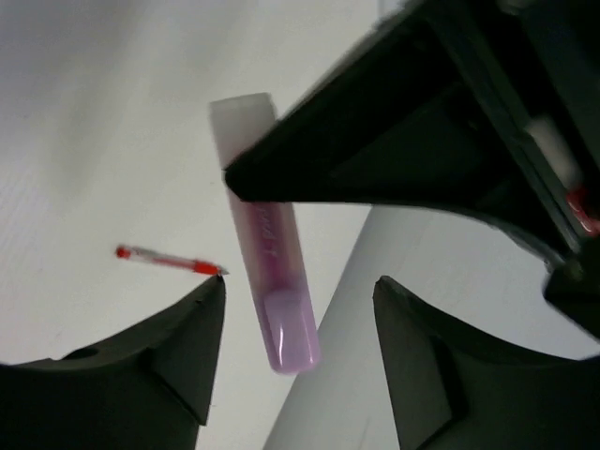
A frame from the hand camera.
1. Is the red pen at <134, 253> to the right of the parallel jaws? (Y/N)
N
2. Would moving right or moving left take the gripper away from the pink marker at <240, 119>?
right
3. Moving the pink marker at <240, 119> toward the red pen at <134, 253>: up or down, as seen in the picture?
down
